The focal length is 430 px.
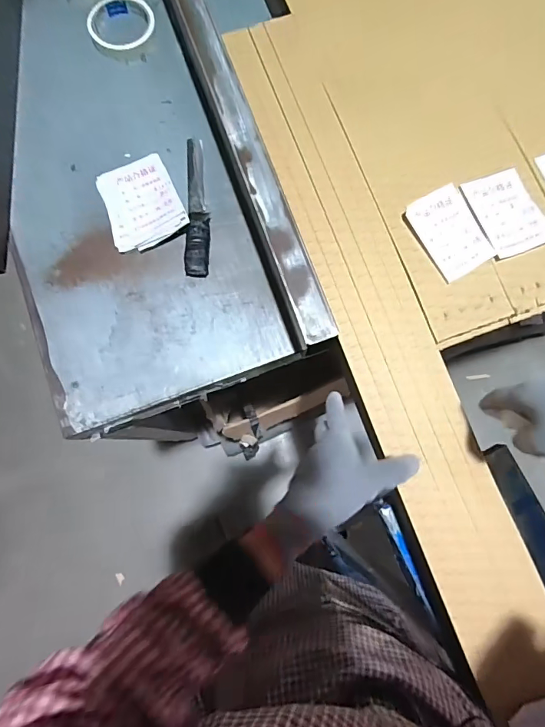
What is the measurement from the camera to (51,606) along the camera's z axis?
1.231m

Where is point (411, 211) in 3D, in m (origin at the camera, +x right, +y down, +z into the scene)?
(0.163, -0.178, 0.501)

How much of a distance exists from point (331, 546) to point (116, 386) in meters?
0.606

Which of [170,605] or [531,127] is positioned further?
[531,127]

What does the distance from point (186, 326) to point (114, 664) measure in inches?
14.00

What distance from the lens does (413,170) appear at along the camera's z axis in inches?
20.90

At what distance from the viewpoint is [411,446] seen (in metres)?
0.466

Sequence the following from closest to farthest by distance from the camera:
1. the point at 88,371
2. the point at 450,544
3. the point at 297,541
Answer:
the point at 297,541, the point at 450,544, the point at 88,371

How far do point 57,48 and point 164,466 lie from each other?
41.19 inches

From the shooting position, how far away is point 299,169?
1.701ft

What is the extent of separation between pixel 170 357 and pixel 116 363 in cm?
6.7

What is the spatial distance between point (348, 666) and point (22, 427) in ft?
4.511

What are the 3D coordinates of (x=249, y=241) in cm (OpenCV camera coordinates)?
(-3.1, -15.9, 55.8)

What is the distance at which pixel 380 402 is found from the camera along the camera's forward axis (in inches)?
18.65

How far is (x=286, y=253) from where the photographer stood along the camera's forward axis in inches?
18.82

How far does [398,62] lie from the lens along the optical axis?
56.5cm

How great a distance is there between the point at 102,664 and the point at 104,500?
1.123m

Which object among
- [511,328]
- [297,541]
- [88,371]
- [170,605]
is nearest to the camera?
[170,605]

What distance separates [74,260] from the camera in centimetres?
55.9

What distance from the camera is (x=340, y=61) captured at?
0.557 meters

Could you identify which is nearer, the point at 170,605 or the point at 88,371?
the point at 170,605

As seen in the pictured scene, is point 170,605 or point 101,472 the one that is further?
point 101,472

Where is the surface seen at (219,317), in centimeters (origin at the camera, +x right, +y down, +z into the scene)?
(-6.7, -5.8, 54.7)
